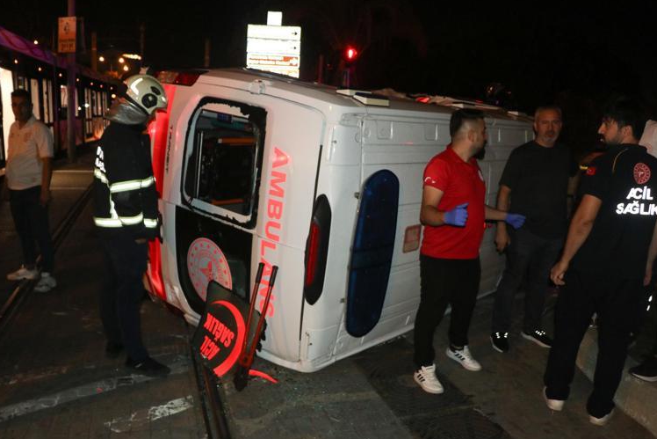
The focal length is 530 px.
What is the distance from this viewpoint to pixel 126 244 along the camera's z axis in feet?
11.7

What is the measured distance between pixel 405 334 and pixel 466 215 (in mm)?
1754

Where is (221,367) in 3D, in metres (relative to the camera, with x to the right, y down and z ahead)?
(-0.71, 0.98, 3.54)

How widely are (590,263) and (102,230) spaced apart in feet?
10.3

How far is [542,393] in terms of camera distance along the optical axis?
12.5ft

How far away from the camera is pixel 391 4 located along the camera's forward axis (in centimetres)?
2084

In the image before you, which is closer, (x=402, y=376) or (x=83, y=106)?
(x=402, y=376)

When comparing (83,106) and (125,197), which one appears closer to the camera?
(125,197)

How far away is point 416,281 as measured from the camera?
156 inches

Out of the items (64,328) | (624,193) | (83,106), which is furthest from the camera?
(83,106)

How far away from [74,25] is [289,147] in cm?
1591

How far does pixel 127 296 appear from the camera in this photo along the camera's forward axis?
365cm

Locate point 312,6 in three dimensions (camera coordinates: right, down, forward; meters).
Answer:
(-0.67, -8.74, 21.88)

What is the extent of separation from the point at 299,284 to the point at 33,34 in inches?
1111

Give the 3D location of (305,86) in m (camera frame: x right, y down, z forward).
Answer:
(-0.15, -0.85, 3.41)

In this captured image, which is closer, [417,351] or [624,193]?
[624,193]

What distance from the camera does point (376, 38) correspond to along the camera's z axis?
2173 cm

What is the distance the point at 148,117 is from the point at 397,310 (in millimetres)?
2199

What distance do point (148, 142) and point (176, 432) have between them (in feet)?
6.17

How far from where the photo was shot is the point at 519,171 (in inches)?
167

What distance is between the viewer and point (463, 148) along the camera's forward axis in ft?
11.4

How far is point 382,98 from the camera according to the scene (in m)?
3.30

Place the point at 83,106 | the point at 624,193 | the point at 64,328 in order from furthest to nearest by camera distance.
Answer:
1. the point at 83,106
2. the point at 64,328
3. the point at 624,193
